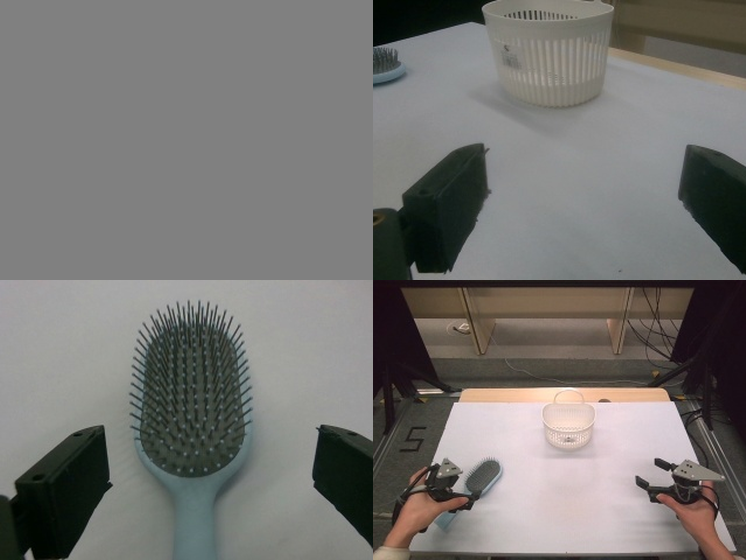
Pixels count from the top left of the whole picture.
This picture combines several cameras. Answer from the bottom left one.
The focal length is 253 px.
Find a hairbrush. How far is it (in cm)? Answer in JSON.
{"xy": [192, 422], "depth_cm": 13.5}
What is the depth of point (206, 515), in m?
0.130
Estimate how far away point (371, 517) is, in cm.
6.9
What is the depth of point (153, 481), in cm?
15.2
